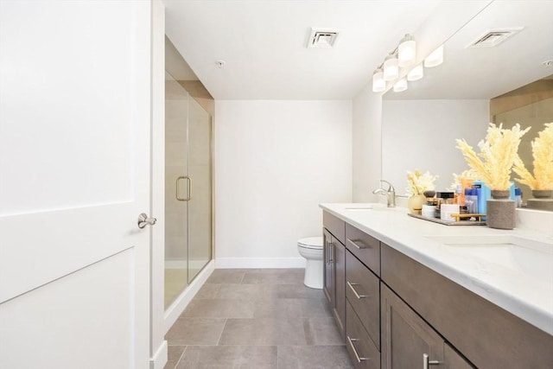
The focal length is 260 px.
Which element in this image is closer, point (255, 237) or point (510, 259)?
point (510, 259)

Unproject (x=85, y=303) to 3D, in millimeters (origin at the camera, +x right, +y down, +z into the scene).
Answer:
(-605, 377, 806)

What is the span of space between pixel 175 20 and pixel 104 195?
148 centimetres

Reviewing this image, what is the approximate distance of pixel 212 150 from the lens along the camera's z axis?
336cm

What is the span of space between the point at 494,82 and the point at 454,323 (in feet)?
3.94

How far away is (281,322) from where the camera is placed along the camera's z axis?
2.01 meters

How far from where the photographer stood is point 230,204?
343cm

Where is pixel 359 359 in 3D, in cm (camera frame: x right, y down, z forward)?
(41, 88, 128)

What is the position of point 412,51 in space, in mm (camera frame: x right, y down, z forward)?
(971, -950, 1820)

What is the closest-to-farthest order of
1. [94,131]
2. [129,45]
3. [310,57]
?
[94,131] → [129,45] → [310,57]

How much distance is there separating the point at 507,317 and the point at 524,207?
0.90m

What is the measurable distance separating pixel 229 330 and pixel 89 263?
1.39 m

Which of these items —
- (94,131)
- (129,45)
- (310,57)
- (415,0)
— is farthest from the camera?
(310,57)

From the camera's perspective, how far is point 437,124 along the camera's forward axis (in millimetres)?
1650

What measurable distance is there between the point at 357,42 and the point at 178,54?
4.96 ft

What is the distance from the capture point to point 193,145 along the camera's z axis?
2.74 metres

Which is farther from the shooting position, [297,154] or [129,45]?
[297,154]

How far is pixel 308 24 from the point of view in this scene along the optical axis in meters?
1.83

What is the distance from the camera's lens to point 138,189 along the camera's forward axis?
1.12 meters

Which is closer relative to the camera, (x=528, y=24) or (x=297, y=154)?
(x=528, y=24)

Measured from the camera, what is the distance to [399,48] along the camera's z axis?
187 centimetres

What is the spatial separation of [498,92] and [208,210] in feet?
9.49

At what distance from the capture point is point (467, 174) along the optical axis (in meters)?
1.44
